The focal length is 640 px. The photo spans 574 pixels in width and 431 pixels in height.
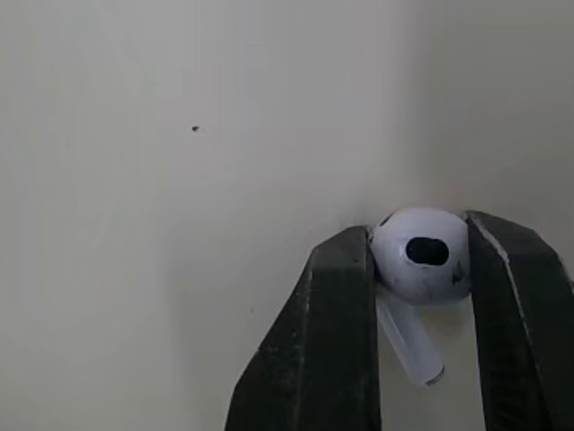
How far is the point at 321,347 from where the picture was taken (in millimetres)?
69

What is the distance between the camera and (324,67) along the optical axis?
0.096 m

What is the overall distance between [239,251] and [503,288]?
4.7cm

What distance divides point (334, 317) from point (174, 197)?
0.043 meters

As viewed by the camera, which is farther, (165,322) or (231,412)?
(165,322)

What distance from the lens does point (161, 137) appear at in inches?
4.02

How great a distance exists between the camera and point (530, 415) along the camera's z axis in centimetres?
6.4

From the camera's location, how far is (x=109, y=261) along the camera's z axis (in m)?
0.109

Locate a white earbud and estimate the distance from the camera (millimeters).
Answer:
[417,256], 90 millimeters

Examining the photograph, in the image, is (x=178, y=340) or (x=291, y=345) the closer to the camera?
(x=291, y=345)

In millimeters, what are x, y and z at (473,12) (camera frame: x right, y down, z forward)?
(28, -31, 91)

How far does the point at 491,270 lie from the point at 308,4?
47mm

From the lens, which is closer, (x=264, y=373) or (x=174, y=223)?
(x=264, y=373)

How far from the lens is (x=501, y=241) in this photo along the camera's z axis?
0.080 meters

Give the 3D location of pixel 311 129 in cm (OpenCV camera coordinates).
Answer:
(0.4, -1.4, 9.9)

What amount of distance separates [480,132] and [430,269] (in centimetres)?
2.4

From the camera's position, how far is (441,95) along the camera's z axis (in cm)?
9.5

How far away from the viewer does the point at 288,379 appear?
0.225 feet
